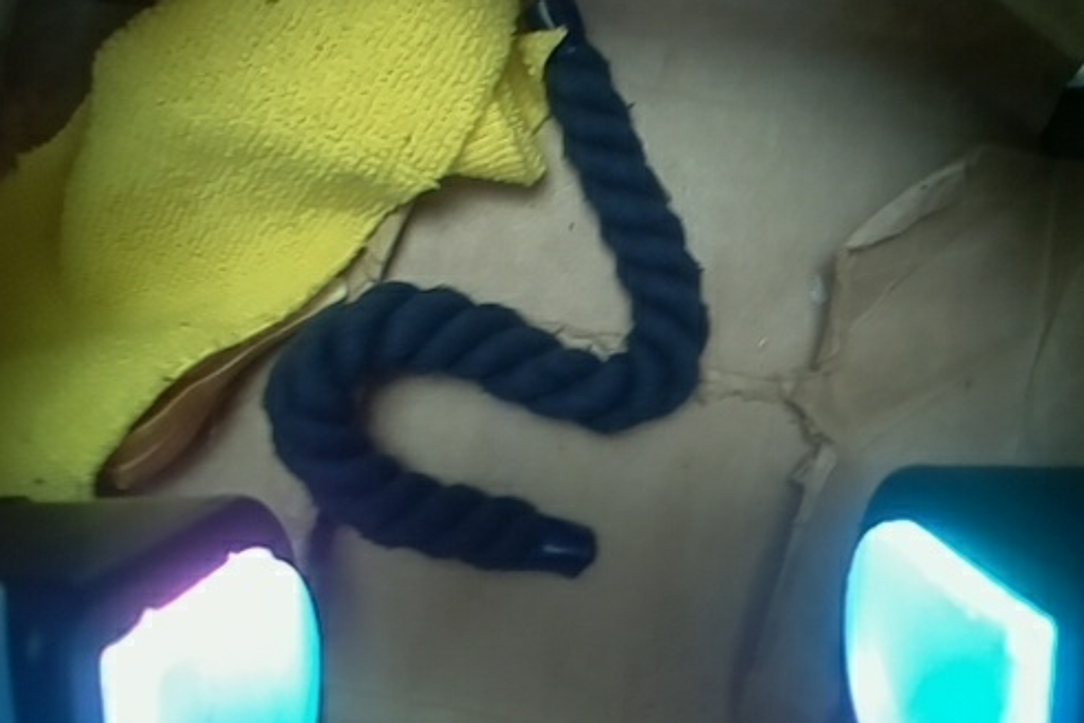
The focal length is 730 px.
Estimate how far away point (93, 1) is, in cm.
16.2
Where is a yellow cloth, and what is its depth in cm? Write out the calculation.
Position in the image: (338, 67)
Endpoints: (103, 47), (288, 313)
Apparent size = sqrt((288 - 103)^2 + (313 - 47)^2) = 324 px
Actual size: about 6.9 cm
Depth = focal length * actual size / apparent size = 730 * 6.9 / 324 = 15.5 cm
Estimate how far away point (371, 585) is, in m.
0.161
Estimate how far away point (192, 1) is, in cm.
14.5
